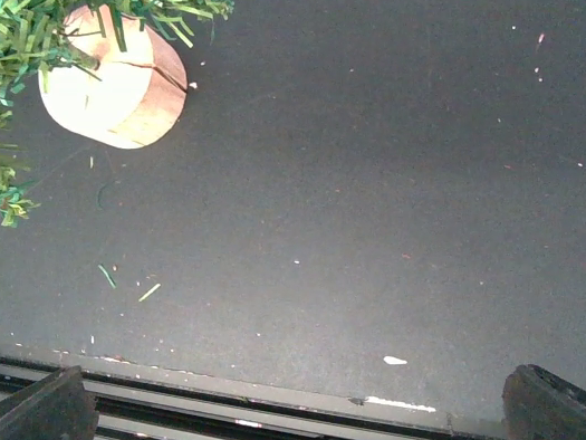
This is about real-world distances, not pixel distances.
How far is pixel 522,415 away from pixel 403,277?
215 mm
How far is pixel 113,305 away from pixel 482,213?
287 mm
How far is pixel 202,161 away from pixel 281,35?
112 mm
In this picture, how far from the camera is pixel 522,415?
86 mm
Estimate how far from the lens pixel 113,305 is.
349 mm
